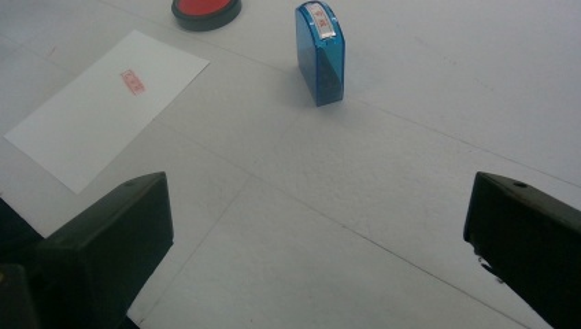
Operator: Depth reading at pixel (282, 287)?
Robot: 6.6 in.
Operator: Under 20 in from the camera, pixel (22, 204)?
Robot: Yep.
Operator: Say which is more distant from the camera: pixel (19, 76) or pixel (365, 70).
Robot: Pixel (19, 76).
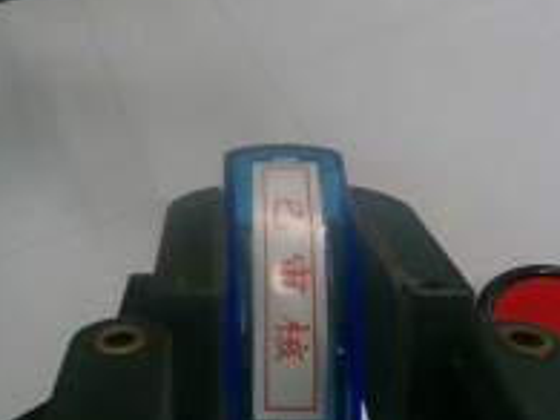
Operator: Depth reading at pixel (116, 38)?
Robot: 17.1 in.
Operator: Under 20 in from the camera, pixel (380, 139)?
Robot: Yep.
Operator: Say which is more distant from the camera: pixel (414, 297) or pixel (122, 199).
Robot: Pixel (122, 199).
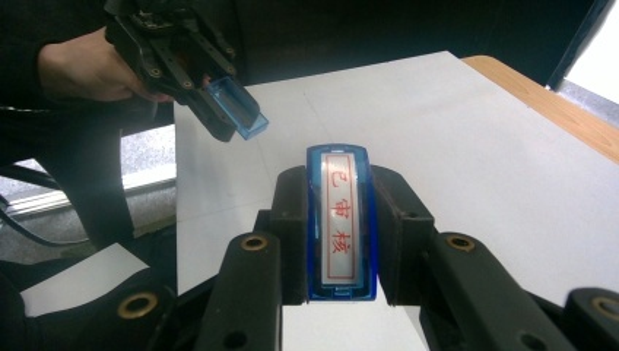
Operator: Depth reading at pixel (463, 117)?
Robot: 17.5 in.
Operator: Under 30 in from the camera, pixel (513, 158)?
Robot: Yep.
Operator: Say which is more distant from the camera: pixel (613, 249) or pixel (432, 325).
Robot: Pixel (613, 249).
